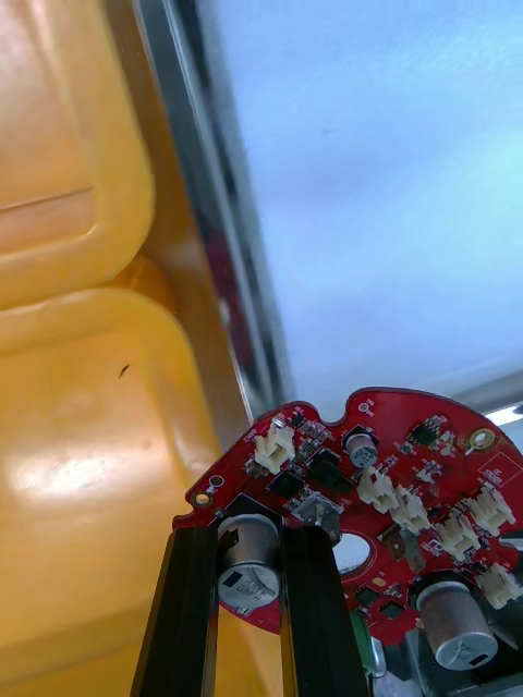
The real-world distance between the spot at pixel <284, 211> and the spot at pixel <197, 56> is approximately 67 mm.
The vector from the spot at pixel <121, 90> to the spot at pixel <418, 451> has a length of 157 mm.
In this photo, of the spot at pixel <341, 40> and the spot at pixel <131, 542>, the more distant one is the spot at pixel <131, 542>.
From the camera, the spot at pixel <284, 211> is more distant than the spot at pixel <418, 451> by 80 mm.
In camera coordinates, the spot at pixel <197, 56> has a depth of 155 mm.
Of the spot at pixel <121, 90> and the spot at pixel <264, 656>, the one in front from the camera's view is the spot at pixel <121, 90>.
